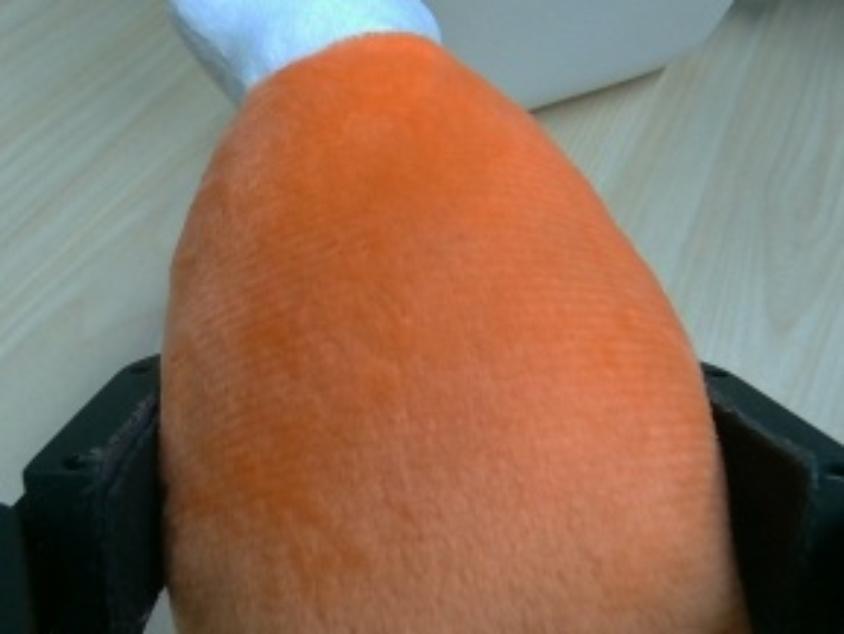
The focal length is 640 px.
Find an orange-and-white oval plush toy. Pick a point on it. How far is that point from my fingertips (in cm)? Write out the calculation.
Where the fingertips would meet: at (416, 393), depth ≈ 11.4 cm
Orange-and-white oval plush toy: at (445, 512), depth ≈ 6.0 cm
Forward = object depth − fingertip depth = 6.0 − 11.4 = -5.4 cm
Right of the fingertips ≈ -0.2 cm
Down from the fingertips ≈ 0.8 cm
Total distance = √(forward² + right² + down²) = √((-5.4)² + (-0.2)² + 0.8²) = 5.5 cm
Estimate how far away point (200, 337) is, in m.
0.074
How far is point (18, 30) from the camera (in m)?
0.231
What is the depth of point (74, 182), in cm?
20.3
